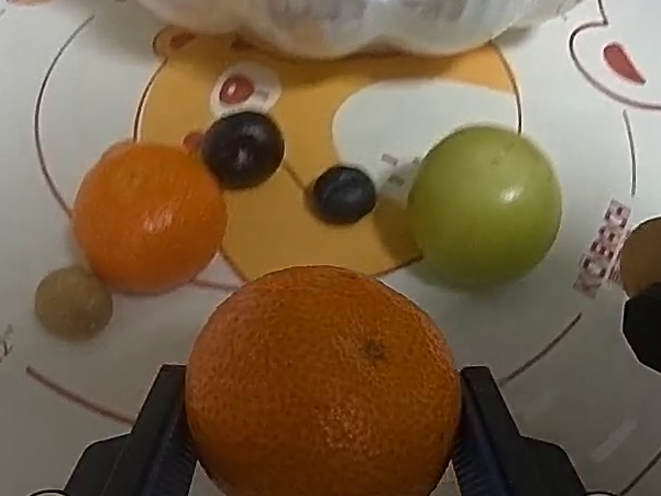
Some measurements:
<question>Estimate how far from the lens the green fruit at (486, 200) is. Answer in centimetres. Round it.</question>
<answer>Roughly 19 centimetres</answer>
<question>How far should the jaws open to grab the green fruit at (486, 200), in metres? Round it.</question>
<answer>Roughly 0.05 metres</answer>
